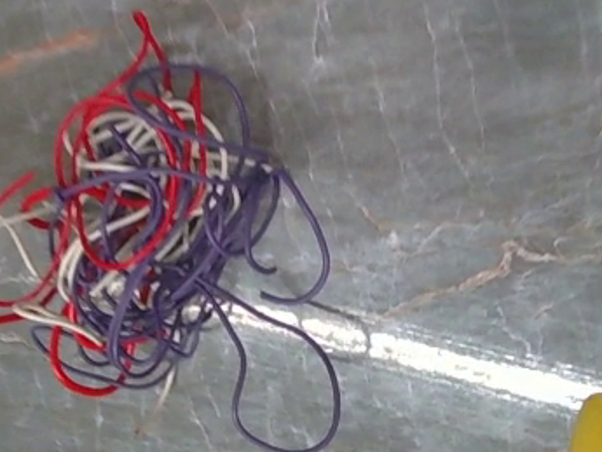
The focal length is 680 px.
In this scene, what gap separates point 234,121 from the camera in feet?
0.73

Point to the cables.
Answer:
(154, 245)

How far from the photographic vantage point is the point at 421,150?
0.682 ft

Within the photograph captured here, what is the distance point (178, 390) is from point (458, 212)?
0.395 feet

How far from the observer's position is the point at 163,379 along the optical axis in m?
0.25

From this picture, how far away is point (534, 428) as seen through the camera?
0.22 meters

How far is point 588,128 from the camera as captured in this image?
19.4 centimetres

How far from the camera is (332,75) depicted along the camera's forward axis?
0.21 metres

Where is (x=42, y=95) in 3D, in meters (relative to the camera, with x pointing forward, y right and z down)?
(0.239, -0.095, -0.048)

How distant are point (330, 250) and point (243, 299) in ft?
0.12

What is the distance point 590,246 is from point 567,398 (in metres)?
0.05

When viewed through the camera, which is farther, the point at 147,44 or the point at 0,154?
the point at 0,154

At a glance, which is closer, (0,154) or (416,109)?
(416,109)

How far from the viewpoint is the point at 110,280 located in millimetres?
210

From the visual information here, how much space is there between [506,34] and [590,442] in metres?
0.13

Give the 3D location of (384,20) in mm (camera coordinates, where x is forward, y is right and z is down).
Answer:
(201, 24, -61)

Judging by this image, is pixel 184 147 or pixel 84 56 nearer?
pixel 184 147

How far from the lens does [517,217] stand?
205mm
